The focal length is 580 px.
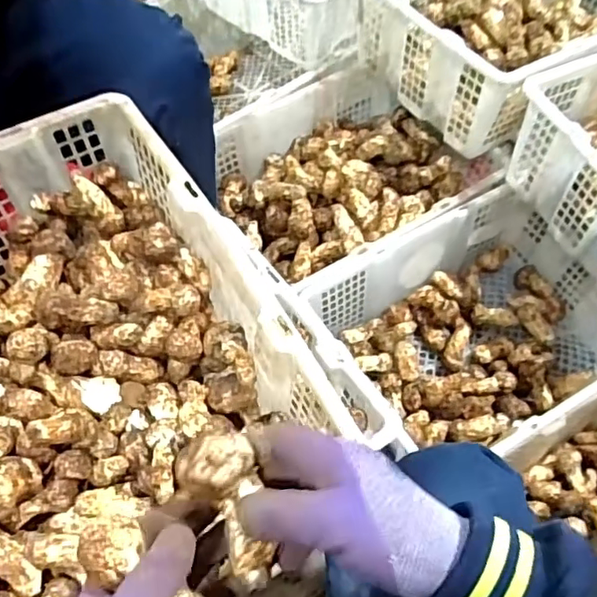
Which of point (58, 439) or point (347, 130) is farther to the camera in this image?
point (347, 130)

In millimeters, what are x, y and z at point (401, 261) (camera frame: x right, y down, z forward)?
(165, -54, 956)

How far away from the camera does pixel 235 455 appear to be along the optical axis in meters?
0.29

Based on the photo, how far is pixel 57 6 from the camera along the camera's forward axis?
2.235 ft

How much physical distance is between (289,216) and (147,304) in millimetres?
495

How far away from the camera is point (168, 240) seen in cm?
54.9

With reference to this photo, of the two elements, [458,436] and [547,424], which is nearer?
[547,424]

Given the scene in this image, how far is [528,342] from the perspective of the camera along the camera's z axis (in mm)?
978

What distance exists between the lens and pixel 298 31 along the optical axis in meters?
1.07

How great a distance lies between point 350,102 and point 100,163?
2.281ft

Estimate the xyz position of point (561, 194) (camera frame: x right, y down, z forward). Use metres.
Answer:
(0.385, -0.146, 0.891)

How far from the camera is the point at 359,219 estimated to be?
3.353ft

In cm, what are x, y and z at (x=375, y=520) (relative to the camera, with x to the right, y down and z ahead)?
(3.6, 10.5, 26.2)

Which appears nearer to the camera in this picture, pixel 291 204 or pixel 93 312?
pixel 93 312

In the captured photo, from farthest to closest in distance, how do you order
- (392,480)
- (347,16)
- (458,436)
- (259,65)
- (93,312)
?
(259,65) > (347,16) > (458,436) > (93,312) > (392,480)

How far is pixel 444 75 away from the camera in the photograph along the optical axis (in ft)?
3.12

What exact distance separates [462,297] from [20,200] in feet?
2.25

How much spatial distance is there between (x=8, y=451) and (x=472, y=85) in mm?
797

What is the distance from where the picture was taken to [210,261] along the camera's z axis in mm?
551

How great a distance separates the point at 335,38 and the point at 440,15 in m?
0.18

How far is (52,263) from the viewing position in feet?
1.93

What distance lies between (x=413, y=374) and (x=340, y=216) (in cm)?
30.3

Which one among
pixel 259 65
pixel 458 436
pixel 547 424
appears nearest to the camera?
pixel 547 424
